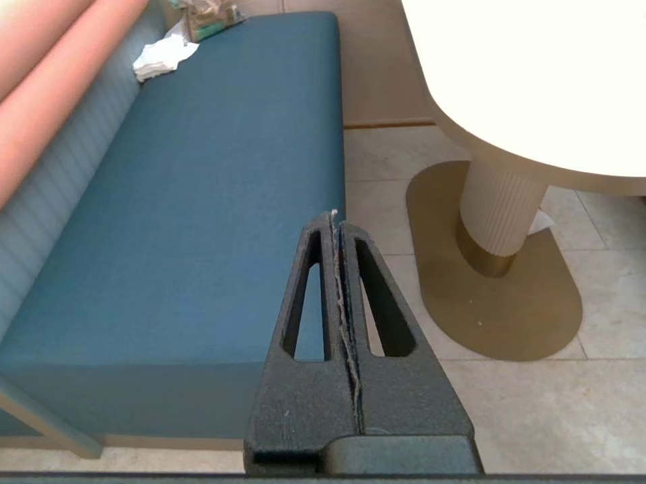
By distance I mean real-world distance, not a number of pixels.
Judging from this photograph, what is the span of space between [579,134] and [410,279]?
809 millimetres

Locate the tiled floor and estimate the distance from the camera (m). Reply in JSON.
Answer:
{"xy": [601, 376], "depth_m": 1.019}

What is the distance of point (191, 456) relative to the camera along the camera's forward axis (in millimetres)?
895

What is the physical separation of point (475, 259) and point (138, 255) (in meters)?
0.86

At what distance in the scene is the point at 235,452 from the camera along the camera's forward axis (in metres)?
0.90

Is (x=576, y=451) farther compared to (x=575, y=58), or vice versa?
(x=576, y=451)

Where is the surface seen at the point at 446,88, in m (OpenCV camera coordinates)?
(0.125, -0.158, 0.464)

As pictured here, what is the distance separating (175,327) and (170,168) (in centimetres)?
36.2

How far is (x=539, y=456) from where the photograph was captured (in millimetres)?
900

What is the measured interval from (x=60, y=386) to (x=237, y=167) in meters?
0.45

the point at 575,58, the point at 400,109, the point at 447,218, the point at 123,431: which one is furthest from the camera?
the point at 400,109

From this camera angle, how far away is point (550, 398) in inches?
38.60

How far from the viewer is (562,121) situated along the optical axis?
0.42 m

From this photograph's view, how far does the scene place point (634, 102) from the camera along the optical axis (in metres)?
0.44

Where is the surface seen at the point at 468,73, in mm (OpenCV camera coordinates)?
(153, -180, 485)

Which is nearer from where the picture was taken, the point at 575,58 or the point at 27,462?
the point at 575,58

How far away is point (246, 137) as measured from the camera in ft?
2.83

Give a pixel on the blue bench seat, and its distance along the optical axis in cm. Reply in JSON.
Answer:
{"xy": [210, 201], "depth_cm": 73.5}

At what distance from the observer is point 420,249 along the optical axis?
1.26 meters
